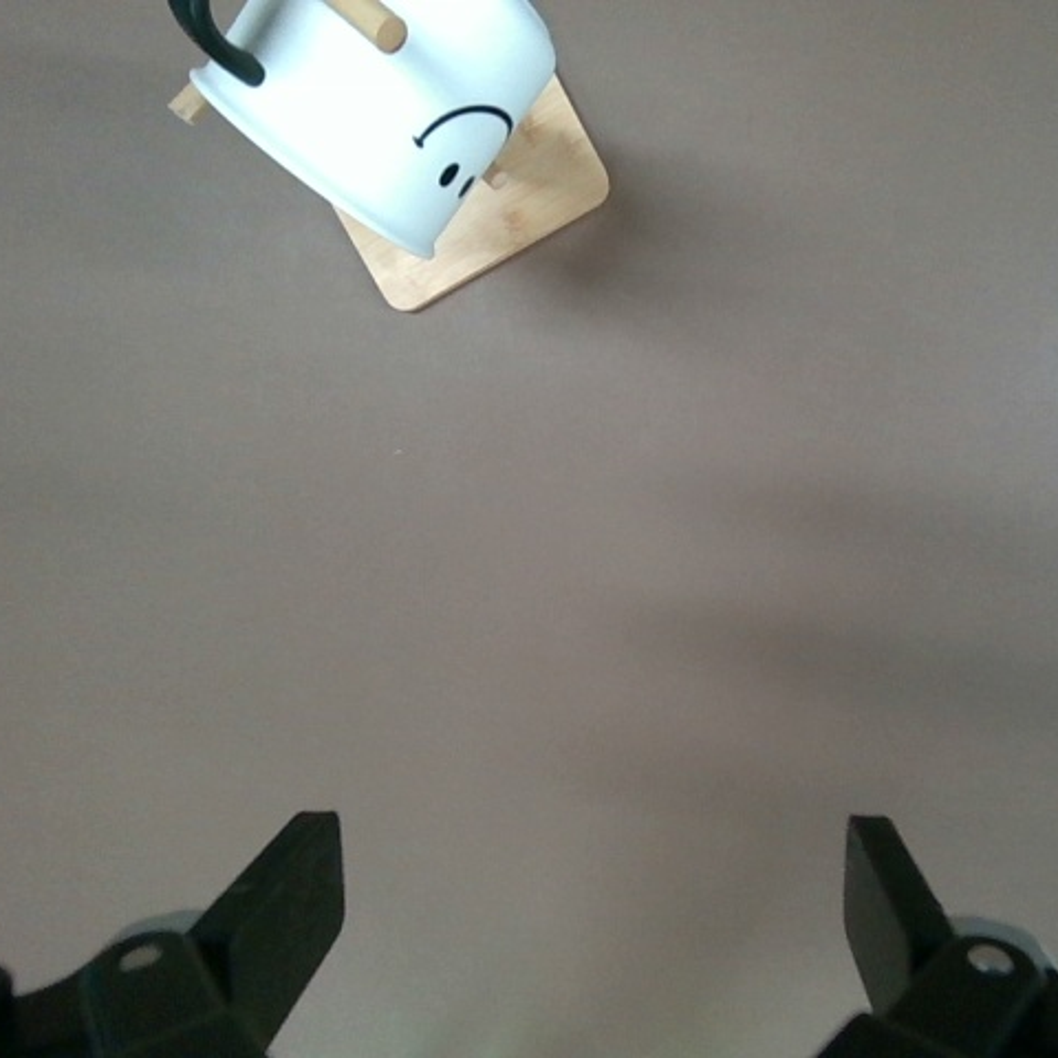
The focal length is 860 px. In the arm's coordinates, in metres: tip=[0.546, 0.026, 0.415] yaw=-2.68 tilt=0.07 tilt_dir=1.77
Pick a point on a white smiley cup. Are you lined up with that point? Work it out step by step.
White smiley cup: at (384, 131)
Spot straight below the gripper: (644, 535)
Error right in the image ≈ -0.073 m
Error up in the image ≈ 0.174 m
Image right, in the arm's axes = (cos(yaw), sin(yaw)) = (cos(-2.68), sin(-2.68)) = (-0.895, -0.445)
Image up, in the arm's axes = (-sin(yaw), cos(yaw)) = (0.445, -0.895)
Move = error right × image right + error up × image up = -0.073 × (-0.895, -0.445) + 0.174 × (0.445, -0.895) = (0.143, -0.123) m
New position = tip + move = (0.546, 0.026) + (0.143, -0.123) = (0.689, -0.097) m
Length of the move = √(0.143² + (-0.123)²) = 0.189 m
Lined up (within 0.02 m)? 0.189 ≥ 0.02, so no
